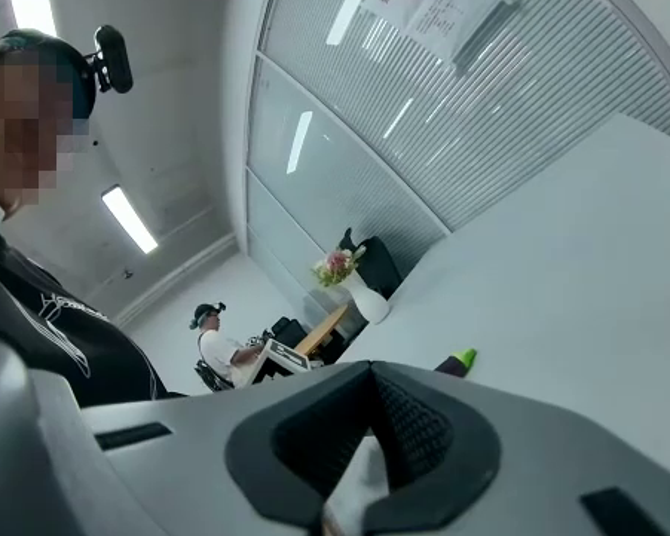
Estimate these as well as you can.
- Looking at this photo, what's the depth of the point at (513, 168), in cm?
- About 64.0 cm.
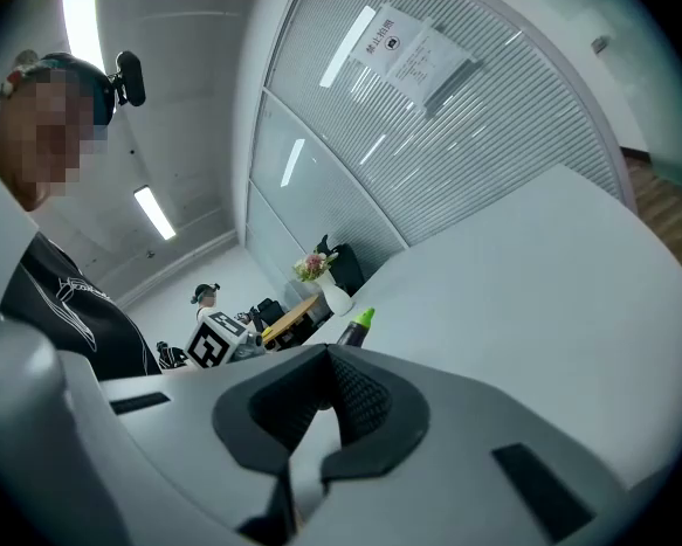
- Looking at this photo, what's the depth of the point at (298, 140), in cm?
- About 113.1 cm.
